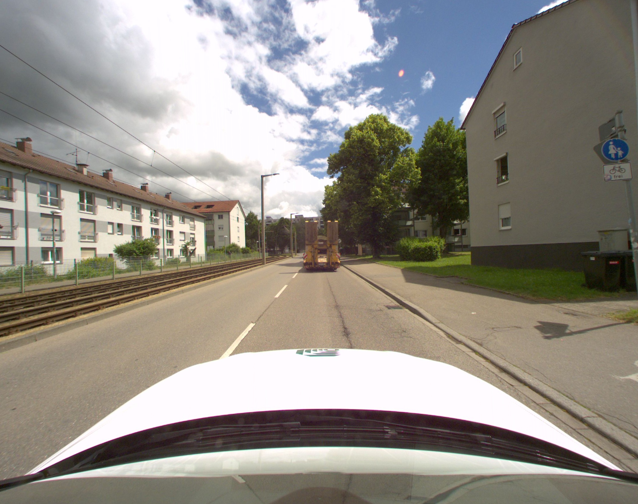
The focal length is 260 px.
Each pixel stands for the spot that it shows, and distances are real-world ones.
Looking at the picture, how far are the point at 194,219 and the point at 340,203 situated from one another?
2930 centimetres

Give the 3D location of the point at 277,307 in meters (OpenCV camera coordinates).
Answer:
(-1.10, 1.47, 7.02)

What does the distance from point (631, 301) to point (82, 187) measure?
35.9m

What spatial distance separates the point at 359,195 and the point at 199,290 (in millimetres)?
22692

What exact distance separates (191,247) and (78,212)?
21047 millimetres

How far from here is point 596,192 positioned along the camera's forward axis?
9722 millimetres

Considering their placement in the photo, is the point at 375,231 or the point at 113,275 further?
the point at 375,231

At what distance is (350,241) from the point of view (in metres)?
55.1

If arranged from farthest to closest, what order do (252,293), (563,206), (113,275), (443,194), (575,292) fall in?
(443,194) > (113,275) > (563,206) > (252,293) > (575,292)

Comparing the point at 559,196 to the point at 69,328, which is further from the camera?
the point at 559,196

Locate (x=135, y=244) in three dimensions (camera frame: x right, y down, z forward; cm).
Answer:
(-1897, -73, 2690)

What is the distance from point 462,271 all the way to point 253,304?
9.41 meters

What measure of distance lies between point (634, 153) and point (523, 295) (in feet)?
21.3

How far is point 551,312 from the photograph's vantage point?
542 centimetres

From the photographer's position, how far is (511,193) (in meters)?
14.0

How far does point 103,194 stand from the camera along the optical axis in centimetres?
2724

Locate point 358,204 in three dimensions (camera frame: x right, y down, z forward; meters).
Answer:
(4.74, -5.76, 32.43)

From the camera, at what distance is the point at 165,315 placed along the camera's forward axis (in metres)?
6.25

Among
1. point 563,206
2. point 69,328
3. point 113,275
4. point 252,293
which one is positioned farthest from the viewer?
point 113,275

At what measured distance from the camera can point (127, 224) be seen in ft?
100

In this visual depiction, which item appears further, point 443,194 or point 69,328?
point 443,194

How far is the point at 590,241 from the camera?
1005cm

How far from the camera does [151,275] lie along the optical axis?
19.5 m
